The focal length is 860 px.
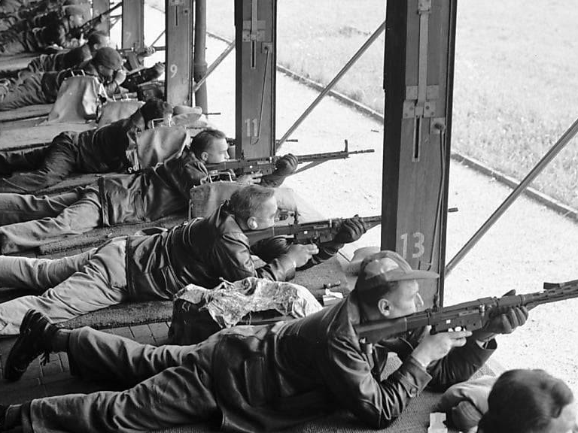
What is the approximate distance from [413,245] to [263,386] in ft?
3.77

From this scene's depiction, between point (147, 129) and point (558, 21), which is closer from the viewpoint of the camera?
point (147, 129)

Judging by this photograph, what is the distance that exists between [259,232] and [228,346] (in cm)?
103

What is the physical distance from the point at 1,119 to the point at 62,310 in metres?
4.50

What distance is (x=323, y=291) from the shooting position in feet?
15.3

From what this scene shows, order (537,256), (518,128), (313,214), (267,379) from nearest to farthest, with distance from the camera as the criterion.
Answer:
(267,379)
(313,214)
(537,256)
(518,128)

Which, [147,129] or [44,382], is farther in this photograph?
[147,129]

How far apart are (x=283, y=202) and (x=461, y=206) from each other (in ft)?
10.5

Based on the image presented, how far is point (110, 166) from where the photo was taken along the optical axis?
6.39m

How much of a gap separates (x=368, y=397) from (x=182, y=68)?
510 cm

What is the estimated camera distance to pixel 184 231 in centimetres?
437

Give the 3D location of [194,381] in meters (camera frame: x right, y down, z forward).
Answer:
(-0.36, 0.63, 3.24)

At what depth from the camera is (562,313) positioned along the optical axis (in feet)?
21.2

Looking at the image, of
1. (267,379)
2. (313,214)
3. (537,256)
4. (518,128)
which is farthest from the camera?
(518,128)

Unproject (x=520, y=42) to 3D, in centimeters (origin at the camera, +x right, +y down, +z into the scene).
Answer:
(254, -191, 946)

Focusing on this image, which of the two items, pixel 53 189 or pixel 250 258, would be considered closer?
pixel 250 258

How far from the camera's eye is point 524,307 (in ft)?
10.3

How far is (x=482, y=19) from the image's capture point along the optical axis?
10.2m

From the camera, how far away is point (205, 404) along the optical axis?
10.6 ft

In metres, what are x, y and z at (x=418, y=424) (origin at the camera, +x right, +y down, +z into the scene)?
(0.50, 0.80, 3.31)

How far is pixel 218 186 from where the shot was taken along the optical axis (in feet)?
17.2

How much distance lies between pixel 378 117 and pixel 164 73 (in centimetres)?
236

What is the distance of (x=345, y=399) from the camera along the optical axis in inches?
123
